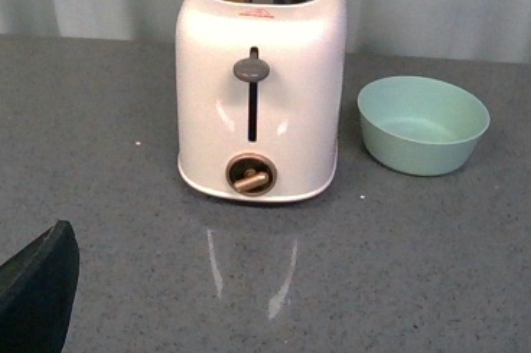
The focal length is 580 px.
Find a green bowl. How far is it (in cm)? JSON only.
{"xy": [422, 123], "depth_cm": 58.3}
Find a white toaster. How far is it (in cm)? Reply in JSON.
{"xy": [260, 81], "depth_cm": 37.8}
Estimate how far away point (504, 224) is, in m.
0.465
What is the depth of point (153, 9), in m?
0.747
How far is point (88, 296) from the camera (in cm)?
39.4
